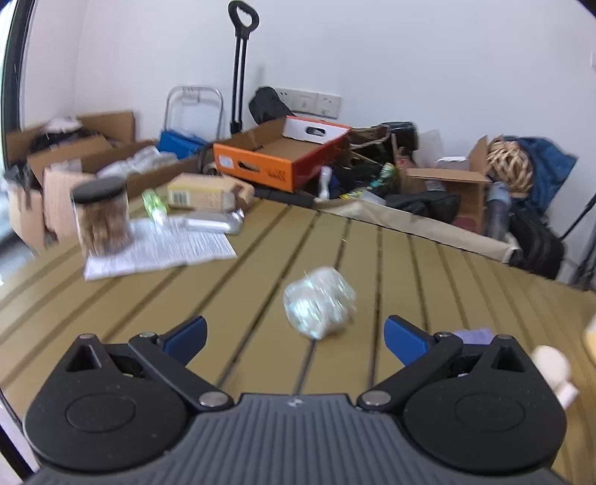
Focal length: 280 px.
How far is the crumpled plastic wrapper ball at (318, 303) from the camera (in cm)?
25.7
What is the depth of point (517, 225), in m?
0.52
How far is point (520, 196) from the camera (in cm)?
71.1
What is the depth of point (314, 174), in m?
0.64
